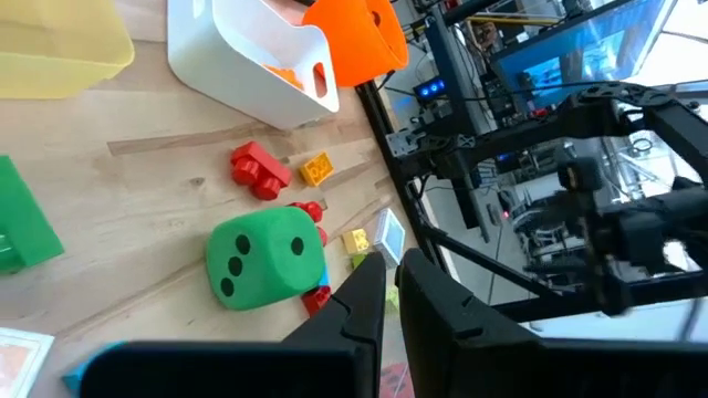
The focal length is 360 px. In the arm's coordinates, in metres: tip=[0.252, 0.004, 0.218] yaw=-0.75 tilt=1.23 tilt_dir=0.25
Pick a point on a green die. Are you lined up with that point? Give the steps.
Green die: at (266, 260)
Spot straight below the gripper: (56, 347)
Offset right in the image: about 0.092 m
Offset up in the image: about 0.073 m
Image right, in the arm's axes = (cos(yaw), sin(yaw)) = (cos(-0.75), sin(-0.75)) = (0.732, -0.682)
Image up, in the arm's axes = (-sin(yaw), cos(yaw)) = (0.682, 0.732)
Move = offset right * image right + offset up * image up = 0.092 * (0.732, -0.682) + 0.073 * (0.682, 0.732) = (0.117, -0.009) m
Target = tip + move = (0.252, 0.004) + (0.117, -0.009) = (0.369, -0.005) m
Length of the move = sqrt(0.117^2 + (-0.009)^2) = 0.117 m
Lined up (within 0.02 m)? 0.117 >= 0.02, so no
